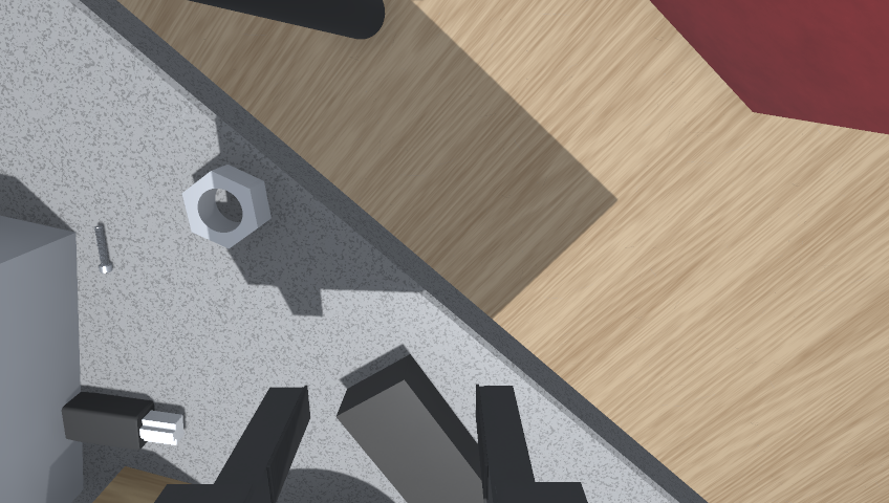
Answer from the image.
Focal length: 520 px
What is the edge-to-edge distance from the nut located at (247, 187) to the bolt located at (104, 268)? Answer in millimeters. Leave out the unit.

43

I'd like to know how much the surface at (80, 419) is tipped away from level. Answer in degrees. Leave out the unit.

0

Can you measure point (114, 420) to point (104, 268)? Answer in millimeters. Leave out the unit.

68

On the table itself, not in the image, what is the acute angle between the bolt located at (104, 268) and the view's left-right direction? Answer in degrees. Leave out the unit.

87

